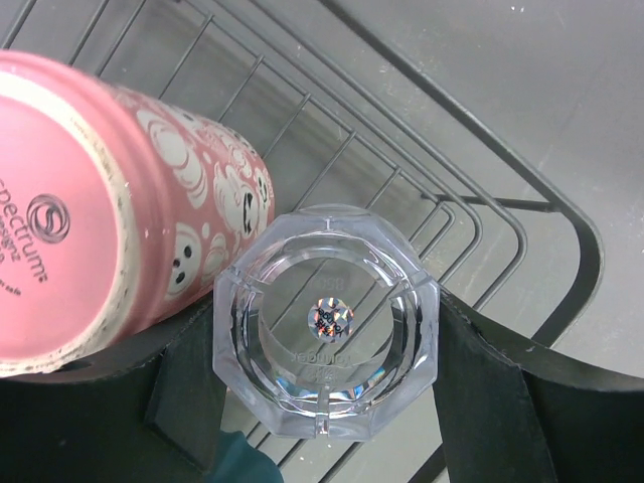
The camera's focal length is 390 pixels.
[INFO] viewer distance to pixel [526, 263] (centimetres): 24.3
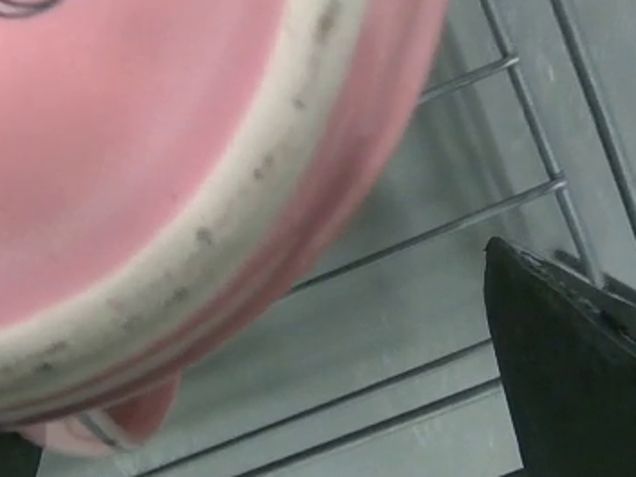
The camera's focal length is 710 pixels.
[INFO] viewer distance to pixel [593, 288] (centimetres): 11.4
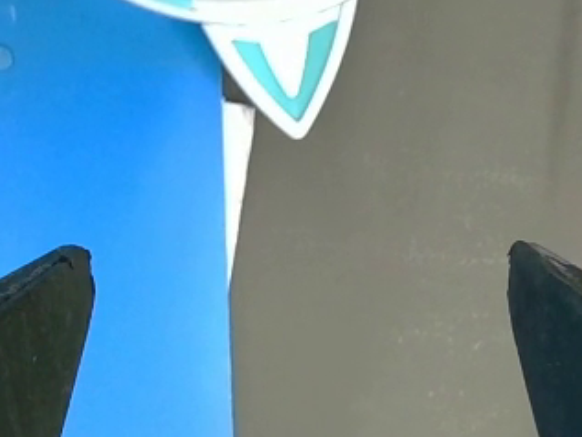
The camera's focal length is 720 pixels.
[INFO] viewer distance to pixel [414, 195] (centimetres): 28.6
